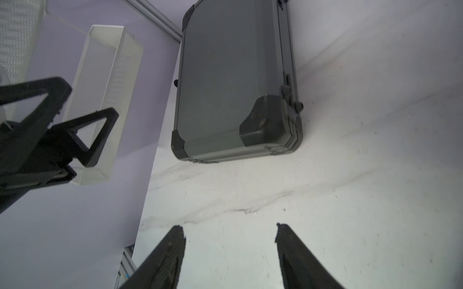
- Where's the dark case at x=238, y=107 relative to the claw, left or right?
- right
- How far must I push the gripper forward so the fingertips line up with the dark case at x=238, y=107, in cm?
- 14.6 centimeters
